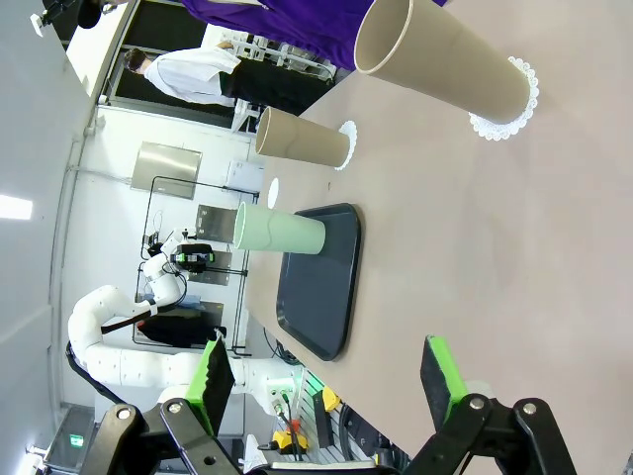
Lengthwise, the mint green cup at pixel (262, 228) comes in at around 17 centimetres.
